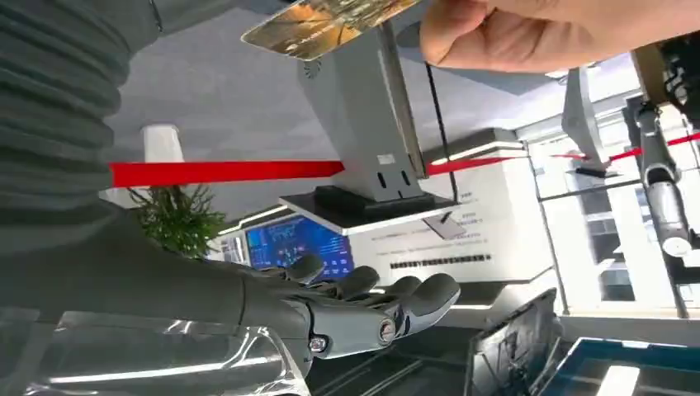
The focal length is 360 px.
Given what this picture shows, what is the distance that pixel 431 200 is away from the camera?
3.578 feet

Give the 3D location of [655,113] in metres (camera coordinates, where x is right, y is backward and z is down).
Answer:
(1.274, -1.476, -0.364)

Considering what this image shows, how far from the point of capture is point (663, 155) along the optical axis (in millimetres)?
1418

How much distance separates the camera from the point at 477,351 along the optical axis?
2.331 metres

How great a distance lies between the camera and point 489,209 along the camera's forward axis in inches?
197.73

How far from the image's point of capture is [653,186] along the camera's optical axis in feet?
4.705

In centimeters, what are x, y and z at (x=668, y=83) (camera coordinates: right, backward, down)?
(132.1, -147.2, -48.6)

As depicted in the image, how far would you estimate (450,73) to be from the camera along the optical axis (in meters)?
2.764

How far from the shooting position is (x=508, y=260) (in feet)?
16.147

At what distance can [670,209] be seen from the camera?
1.394 meters

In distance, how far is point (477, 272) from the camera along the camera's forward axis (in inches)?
204.53
